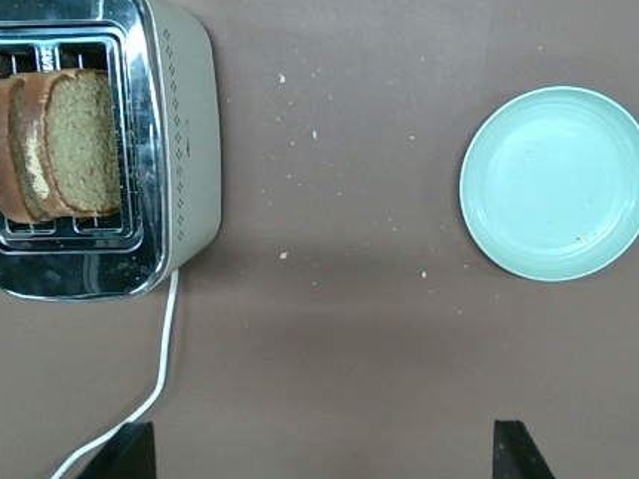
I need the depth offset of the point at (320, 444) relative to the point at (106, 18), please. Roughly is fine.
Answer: About 26 cm
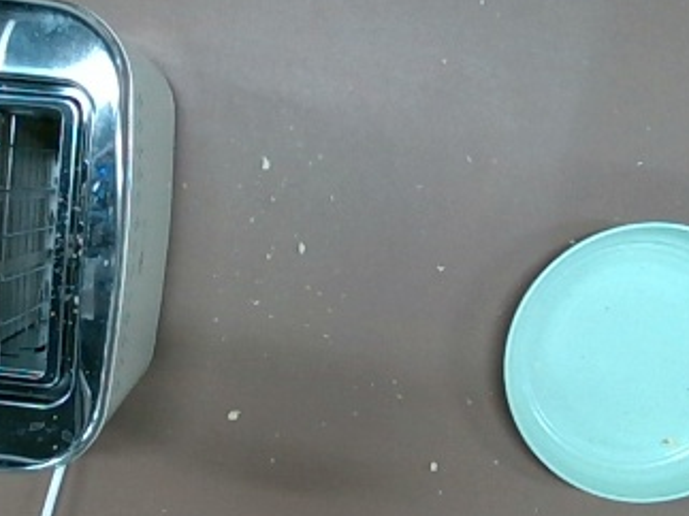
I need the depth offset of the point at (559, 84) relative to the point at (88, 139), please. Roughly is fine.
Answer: About 20 cm
